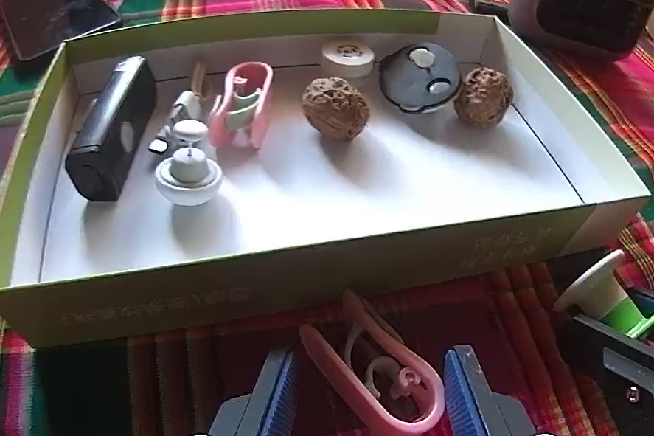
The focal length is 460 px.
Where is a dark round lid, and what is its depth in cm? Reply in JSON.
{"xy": [419, 80], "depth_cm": 21.5}
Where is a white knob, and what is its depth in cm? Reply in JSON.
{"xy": [188, 174], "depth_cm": 15.4}
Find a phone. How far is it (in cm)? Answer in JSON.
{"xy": [57, 15], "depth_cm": 23.5}
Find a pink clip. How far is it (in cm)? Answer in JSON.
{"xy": [380, 386], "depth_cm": 13.1}
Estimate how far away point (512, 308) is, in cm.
16.3
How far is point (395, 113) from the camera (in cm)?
21.9
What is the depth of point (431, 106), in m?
0.210
